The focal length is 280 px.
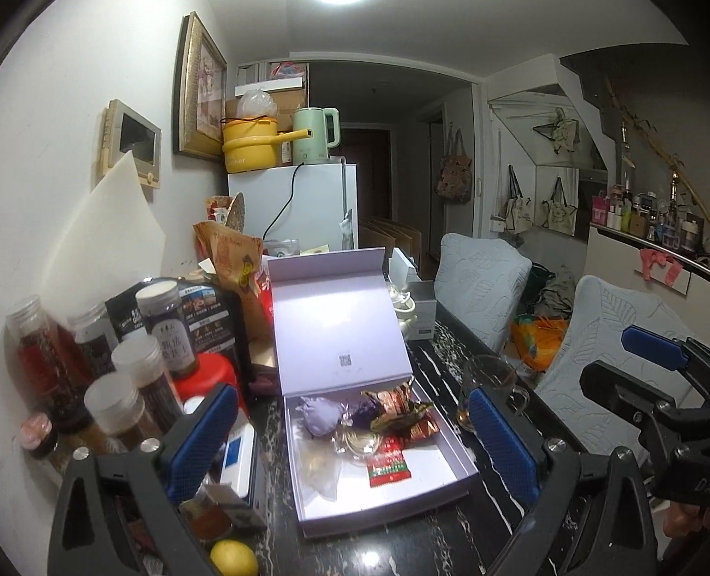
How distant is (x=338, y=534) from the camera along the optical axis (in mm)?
243

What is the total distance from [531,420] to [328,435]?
35.7 centimetres

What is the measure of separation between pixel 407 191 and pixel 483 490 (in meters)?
3.704

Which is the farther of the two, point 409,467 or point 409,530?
point 409,467

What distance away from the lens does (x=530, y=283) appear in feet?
6.109

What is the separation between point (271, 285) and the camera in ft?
1.723

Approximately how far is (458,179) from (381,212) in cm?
197.3

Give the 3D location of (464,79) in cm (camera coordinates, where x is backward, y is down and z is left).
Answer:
(-150.7, -151.0, -78.3)

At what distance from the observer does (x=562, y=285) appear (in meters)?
1.712

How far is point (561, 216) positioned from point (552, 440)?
272.3cm

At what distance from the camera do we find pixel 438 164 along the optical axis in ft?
9.397

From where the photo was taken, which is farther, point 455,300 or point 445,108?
point 445,108

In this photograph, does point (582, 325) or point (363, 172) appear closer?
point (582, 325)

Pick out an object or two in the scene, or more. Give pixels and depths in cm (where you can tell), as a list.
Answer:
- lemon (234, 560)
- glass cup (487, 388)
- purple sachet (368, 413): 40.1 cm
- lilac cloth pouch (321, 415): 36.8 cm
- open lilac gift box (449, 475): 31.7 cm
- red canister (205, 379): 30.8 cm

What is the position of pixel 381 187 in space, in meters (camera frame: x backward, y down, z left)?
(-3.893, -1.446, -0.380)

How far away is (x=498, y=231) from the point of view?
6.382ft

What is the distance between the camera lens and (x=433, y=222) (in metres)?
3.146

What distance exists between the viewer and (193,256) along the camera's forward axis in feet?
2.594
